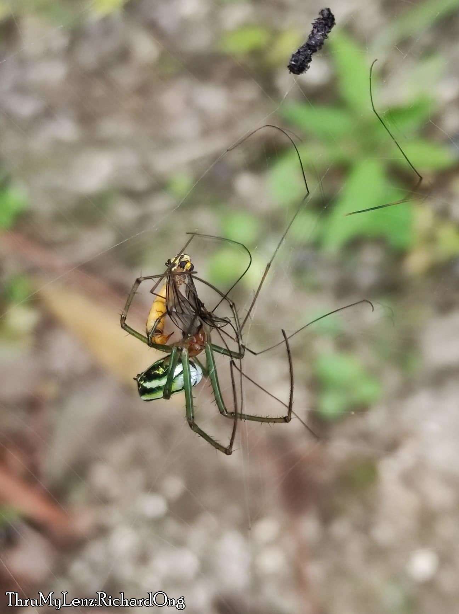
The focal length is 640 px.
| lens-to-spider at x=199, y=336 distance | 6.8 centimetres. |
